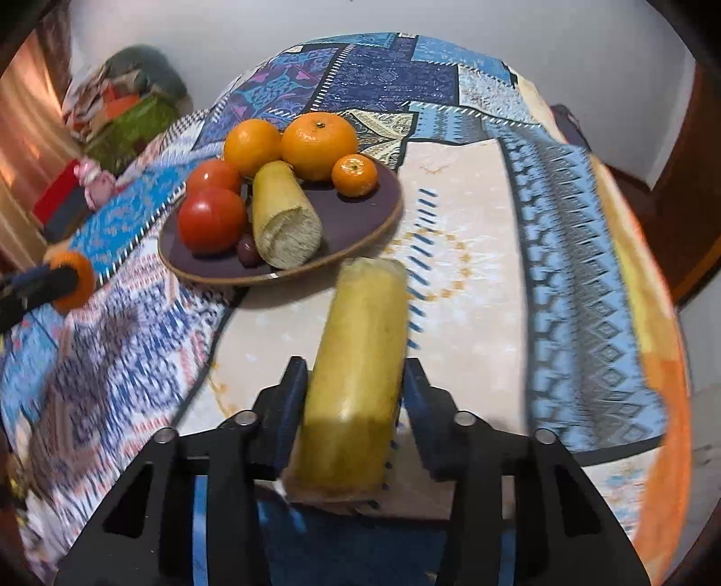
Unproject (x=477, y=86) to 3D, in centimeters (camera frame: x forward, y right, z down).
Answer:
(30.8, 19.6, -33.2)

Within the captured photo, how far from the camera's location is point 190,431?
0.11 m

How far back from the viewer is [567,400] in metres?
0.10

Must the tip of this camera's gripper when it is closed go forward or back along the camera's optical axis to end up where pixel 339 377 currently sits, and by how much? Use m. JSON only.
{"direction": "back", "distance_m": 0.030}

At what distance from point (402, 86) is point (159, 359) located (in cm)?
44.8

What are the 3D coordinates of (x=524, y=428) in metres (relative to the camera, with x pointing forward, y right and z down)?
(0.098, 0.078, 0.058)

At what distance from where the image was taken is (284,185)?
0.505 ft

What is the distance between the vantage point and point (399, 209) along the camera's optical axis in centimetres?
17.4

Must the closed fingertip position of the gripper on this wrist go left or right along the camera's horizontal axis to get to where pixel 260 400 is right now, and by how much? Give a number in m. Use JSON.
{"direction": "left", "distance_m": 0.033}

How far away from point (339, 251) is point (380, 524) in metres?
0.13

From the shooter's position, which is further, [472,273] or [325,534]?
[472,273]

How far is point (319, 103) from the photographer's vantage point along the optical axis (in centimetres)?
33.7

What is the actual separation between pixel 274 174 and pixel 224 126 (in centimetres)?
32.4

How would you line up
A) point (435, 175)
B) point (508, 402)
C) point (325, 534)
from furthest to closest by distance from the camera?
point (435, 175)
point (508, 402)
point (325, 534)

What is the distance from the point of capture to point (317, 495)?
0.275 feet

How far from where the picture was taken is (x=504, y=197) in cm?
16.8

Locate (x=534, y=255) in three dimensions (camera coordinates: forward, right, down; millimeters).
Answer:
(144, 112, -27)

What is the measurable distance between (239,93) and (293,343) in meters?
0.49

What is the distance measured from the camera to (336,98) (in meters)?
0.34

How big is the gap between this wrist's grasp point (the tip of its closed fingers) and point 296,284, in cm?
6.7

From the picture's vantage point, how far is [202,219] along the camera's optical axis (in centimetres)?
14.9

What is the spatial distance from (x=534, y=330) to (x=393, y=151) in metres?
0.20

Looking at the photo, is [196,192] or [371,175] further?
[371,175]

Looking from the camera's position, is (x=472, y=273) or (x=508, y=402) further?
(x=472, y=273)

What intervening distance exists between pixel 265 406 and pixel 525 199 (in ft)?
0.66

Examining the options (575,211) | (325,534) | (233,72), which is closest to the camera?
(325,534)

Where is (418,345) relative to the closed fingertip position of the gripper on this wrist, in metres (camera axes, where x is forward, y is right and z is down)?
(0.007, 0.032, -0.013)
